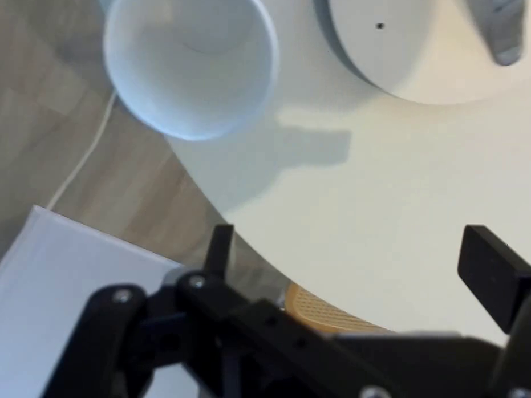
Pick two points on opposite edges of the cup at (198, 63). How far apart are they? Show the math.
True span ~ 8.5 cm
Edge pixels: (105, 63), (278, 63)
Span in pixels = 278 - 105 = 173 px
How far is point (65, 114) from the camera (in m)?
1.136
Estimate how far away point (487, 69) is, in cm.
31.7
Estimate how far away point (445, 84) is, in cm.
32.3
